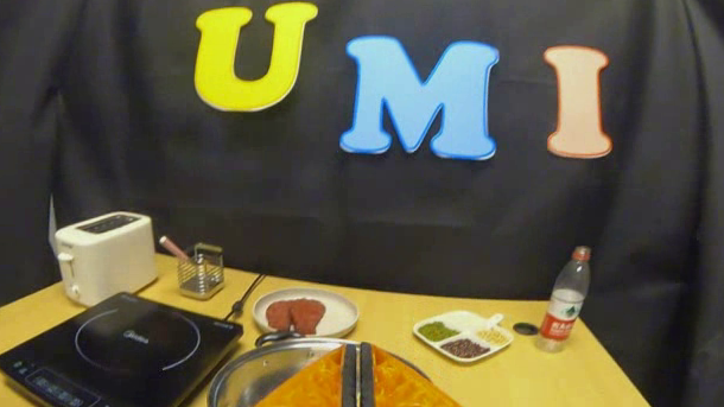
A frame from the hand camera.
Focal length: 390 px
Which sits closer to the camera, the spot at [204, 336] or the spot at [359, 248], in this frame?
=> spot at [204, 336]
What's the distance from my viewpoint to the pot at pixel [262, 369]? Report lengths in cm. Roughly is fine.
=> 45
Depth reading at the induction cooktop at pixel [120, 351]? Report lengths in cm. Roughly is fine.
=> 44
Can you tell how far the spot at [659, 30] is from the camera? Report lengths in cm. Roughly is fine.
=> 69
Which one's nearer, the spot at [452, 369] or the spot at [424, 334]?
=> spot at [452, 369]
Give me the depth of the spot at [380, 131]. Report lengths in cm. Roughly is fine.
=> 87
